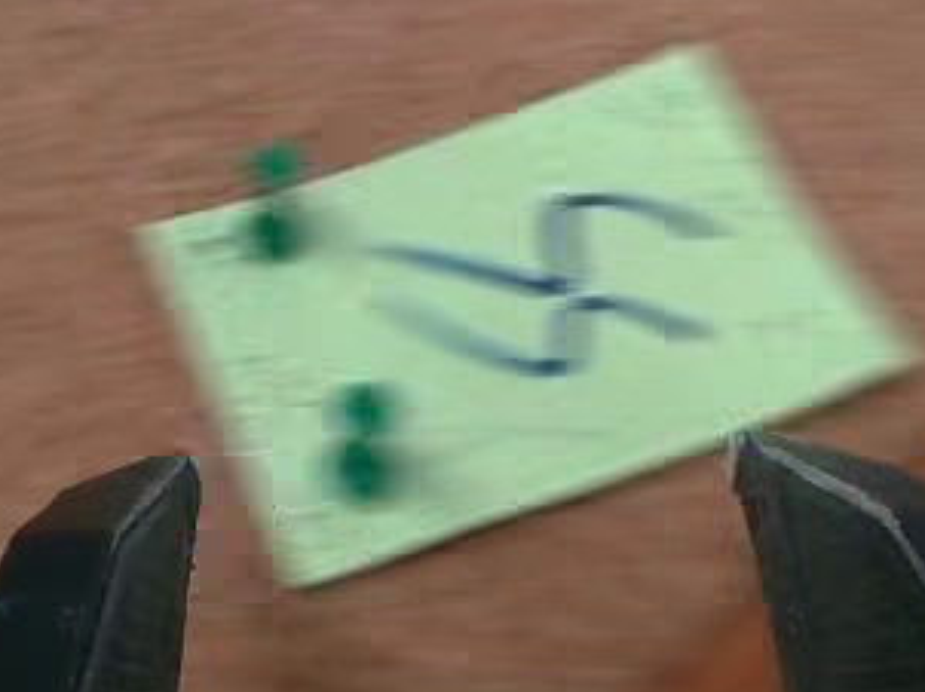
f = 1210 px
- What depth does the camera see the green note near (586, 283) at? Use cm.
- 14.9 centimetres
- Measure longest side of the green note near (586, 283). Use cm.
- 7.8 centimetres
